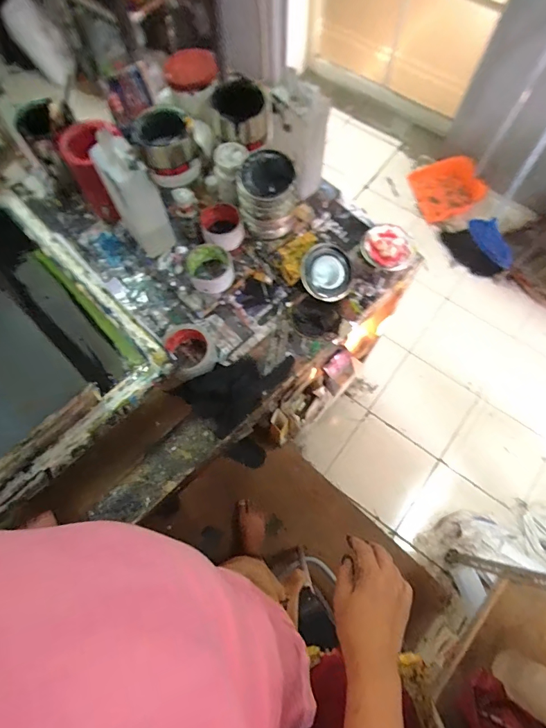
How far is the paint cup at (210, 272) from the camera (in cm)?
77.8
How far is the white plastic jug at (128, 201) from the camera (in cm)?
72.0
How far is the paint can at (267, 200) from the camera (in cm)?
75.2
